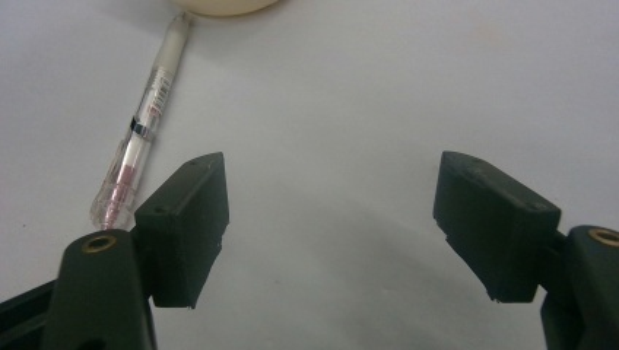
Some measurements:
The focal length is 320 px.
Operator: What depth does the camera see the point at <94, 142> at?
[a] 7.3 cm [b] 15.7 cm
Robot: b
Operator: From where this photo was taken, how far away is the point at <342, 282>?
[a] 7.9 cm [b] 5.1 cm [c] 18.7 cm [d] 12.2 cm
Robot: d
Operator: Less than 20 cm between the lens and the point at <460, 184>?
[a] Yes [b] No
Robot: a
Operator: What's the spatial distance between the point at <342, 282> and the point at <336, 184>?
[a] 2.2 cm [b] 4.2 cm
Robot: b
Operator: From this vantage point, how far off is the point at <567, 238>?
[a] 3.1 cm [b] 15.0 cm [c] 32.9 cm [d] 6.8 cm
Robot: d
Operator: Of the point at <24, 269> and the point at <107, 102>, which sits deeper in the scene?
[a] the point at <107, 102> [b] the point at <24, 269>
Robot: a
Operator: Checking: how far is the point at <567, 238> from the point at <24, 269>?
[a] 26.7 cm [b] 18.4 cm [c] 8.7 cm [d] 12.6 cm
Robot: b
